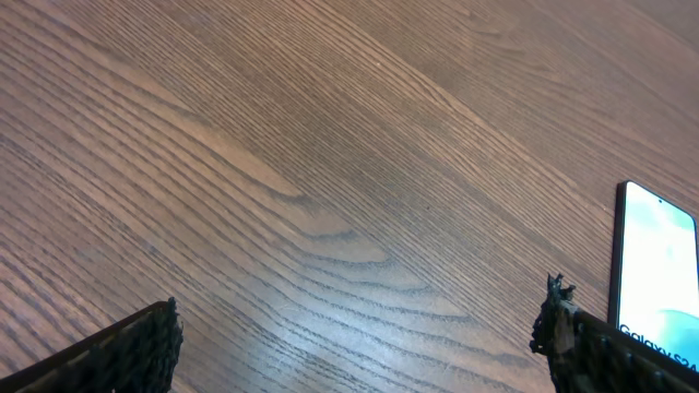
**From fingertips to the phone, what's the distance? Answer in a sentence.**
Distance from the claw tips to the phone is estimated at 11.9 inches.

